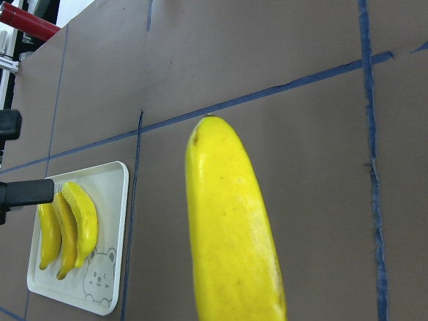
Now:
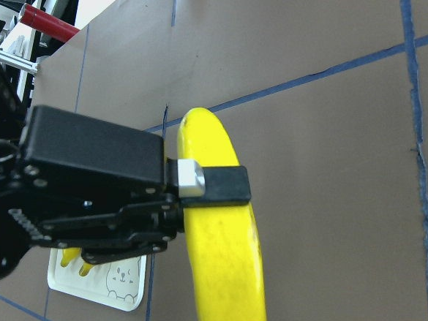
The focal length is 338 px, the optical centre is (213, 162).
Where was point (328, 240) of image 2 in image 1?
[288, 250]
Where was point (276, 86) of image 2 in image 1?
[245, 96]
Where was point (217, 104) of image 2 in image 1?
[189, 112]
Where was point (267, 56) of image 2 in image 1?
[236, 66]
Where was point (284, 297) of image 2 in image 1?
hidden
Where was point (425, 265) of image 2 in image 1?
[375, 276]
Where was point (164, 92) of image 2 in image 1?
[139, 97]
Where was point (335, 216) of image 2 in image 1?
[295, 227]
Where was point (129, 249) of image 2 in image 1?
moved
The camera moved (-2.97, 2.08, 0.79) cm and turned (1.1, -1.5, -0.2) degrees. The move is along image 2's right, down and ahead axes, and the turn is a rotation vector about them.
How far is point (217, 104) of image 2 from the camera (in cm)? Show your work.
Same point in image 1: (189, 112)
Lens distortion: small
With the camera's turn undone = (189, 112) rotated by (-1.1, 1.5, 0.2) degrees = (198, 119)
Disparity in x = 198 − 217 = -19 px
Pixels from centre = 198 − 213 = -15 px
Depth = (focal length × move right − pixels from centre × move ahead) / disparity = (338 × (-2.97) − (-15) × 0.79) / (-19) = (-1003.86 − (-11.85)) / (-19) = -992.01 / (-19) = 52.2 cm
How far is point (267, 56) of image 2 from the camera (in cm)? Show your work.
Same point in image 1: (236, 66)
Lens distortion: small
With the camera's turn undone = (236, 66) rotated by (-1.1, 1.5, 0.2) degrees = (245, 73)
Disparity in x = 245 − 267 = -22 px
Pixels from centre = 245 − 213 = 32 px
Depth = (focal length × move right − pixels from centre × move ahead) / disparity = (338 × (-2.97) − 32 × 0.79) / (-22) = (-1003.86 − 25.28) / (-22) = -1029.14 / (-22) = 46.8 cm
